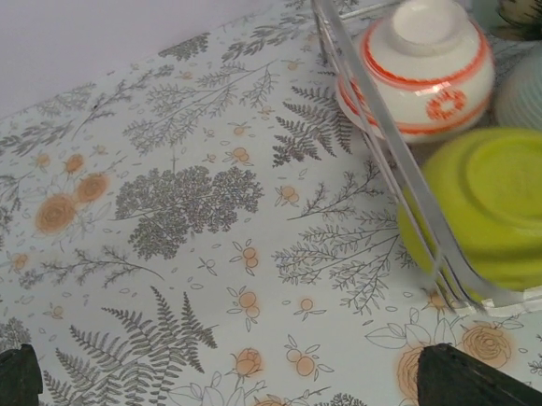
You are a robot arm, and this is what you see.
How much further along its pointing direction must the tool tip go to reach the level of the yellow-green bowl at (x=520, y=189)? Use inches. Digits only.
5.4

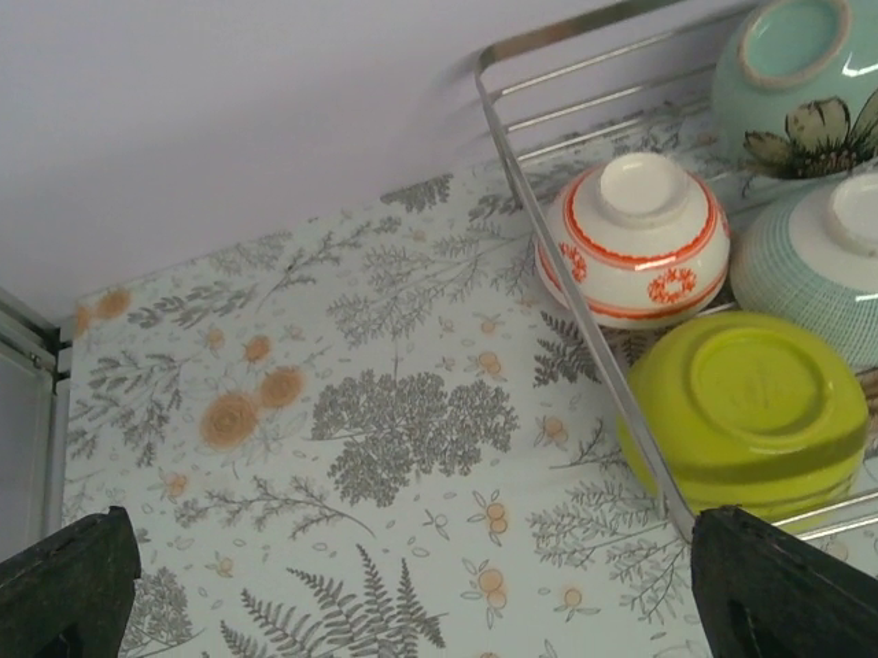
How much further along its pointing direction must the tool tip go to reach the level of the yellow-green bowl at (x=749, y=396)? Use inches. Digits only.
6.2

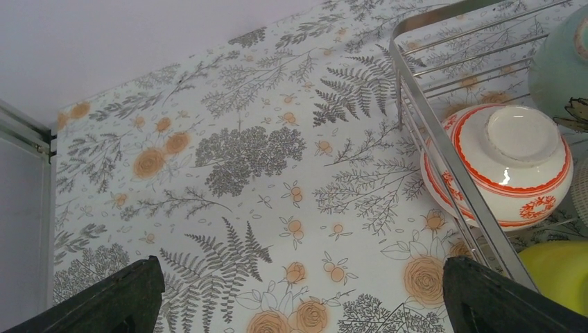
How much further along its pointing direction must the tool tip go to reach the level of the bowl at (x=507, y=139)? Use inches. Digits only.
5.3

